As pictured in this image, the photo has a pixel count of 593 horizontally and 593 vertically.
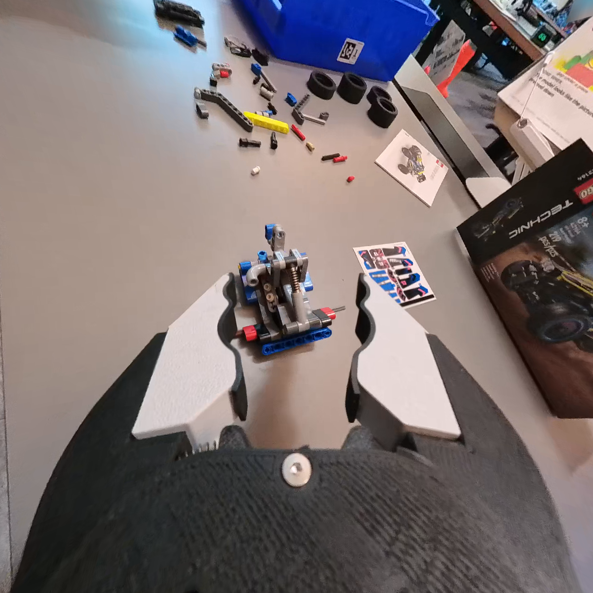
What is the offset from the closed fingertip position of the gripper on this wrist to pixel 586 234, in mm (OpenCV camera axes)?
(283, -46, 90)

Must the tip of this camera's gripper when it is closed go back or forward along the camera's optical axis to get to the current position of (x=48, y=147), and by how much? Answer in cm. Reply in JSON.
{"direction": "forward", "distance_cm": 4.0}

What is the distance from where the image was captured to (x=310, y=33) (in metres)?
0.361

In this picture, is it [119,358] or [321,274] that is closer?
[119,358]

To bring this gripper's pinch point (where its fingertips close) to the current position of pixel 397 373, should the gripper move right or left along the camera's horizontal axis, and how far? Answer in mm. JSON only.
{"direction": "right", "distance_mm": 30}

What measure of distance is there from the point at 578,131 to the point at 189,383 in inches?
19.72

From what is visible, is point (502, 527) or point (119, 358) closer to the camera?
point (502, 527)

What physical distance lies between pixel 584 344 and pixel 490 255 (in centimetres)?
12.9

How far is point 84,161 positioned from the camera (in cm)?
19.9

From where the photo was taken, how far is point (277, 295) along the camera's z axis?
0.186m

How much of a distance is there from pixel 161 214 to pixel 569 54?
52.8 cm

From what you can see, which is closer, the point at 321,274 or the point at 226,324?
the point at 226,324

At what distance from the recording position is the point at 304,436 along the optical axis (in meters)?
0.177

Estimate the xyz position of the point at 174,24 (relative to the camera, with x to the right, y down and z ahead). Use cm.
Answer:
(-15.5, -34.5, 31.5)

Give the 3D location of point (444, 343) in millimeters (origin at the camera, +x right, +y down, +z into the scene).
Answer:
(158, 50, 264)

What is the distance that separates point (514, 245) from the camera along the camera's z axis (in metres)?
0.296

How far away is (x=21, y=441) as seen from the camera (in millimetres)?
126

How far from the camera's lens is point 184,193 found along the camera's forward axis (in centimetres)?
22.1

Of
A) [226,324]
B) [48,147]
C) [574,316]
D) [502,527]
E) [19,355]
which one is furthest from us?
[574,316]

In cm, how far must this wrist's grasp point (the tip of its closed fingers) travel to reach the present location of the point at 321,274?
9.2

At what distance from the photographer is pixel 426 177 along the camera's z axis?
0.393m

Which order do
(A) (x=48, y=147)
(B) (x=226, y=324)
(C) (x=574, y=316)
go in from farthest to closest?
(C) (x=574, y=316)
(A) (x=48, y=147)
(B) (x=226, y=324)

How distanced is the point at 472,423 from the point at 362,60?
58.4 cm

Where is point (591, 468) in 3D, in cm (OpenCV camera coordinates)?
(31.6, 18.5, 26.7)

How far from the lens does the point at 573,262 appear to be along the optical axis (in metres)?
0.252

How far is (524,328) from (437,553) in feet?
1.156

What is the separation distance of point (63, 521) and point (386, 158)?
17.65 inches
